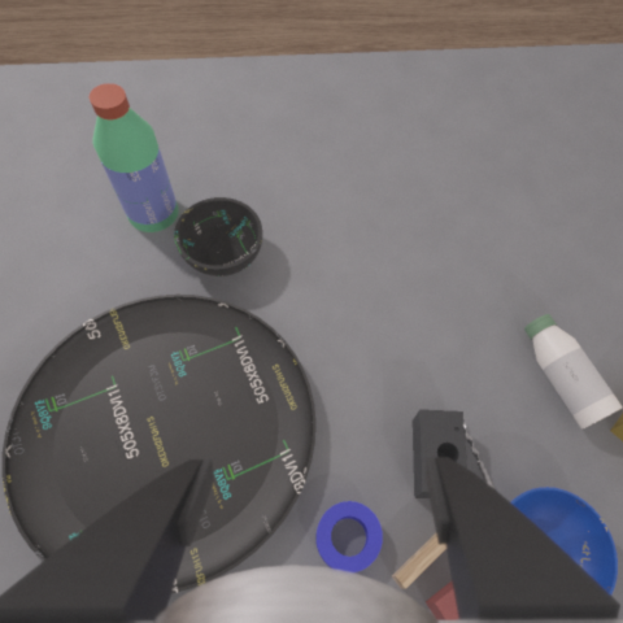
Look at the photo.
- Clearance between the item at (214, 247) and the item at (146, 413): 23 millimeters
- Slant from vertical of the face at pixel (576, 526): 41°
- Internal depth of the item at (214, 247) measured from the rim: 41 millimeters
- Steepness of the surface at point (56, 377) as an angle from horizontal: 21°
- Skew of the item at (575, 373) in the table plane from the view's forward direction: 26°
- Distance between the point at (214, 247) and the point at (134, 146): 138 millimeters
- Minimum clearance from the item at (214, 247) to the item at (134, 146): 27 millimeters
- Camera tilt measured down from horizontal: 63°
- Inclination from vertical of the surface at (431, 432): 90°
